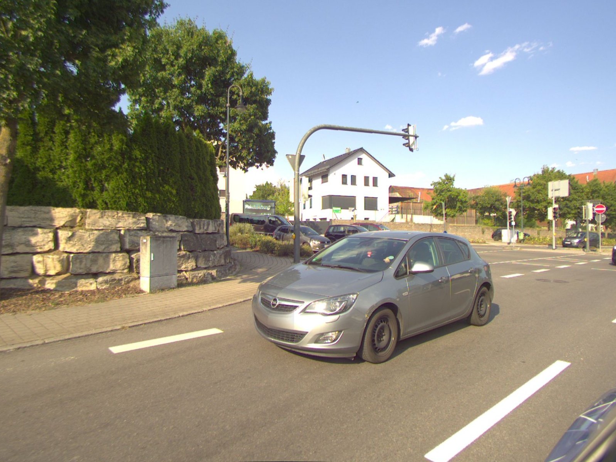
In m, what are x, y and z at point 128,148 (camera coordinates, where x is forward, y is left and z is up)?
(9.37, 4.54, 2.01)

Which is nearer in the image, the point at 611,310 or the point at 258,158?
the point at 611,310

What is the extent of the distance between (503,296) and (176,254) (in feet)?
24.4

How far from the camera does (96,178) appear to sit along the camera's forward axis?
8.80 m

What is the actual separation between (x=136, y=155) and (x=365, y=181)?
1857 inches

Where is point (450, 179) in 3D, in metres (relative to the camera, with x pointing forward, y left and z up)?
(40.72, -14.79, 5.19)

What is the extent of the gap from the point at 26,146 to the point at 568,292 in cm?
1304

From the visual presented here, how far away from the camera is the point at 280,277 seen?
5.03 meters

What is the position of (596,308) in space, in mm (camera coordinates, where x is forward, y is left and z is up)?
(7722, -5537, -1436)

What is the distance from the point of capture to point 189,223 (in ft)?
33.9

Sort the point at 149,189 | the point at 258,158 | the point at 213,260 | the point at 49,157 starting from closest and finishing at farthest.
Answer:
the point at 49,157 → the point at 149,189 → the point at 213,260 → the point at 258,158

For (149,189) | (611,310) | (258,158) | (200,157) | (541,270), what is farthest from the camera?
(258,158)

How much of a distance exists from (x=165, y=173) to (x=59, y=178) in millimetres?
2525

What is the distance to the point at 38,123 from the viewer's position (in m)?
8.51

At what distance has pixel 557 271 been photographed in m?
14.6

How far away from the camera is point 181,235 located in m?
9.92

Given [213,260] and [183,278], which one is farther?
[213,260]

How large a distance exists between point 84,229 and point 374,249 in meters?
6.38

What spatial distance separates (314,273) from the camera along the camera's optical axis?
4.84 m

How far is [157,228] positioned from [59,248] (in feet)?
7.30

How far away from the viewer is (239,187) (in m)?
46.1

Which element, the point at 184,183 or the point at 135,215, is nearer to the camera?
the point at 135,215

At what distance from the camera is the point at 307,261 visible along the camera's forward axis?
5.58 metres
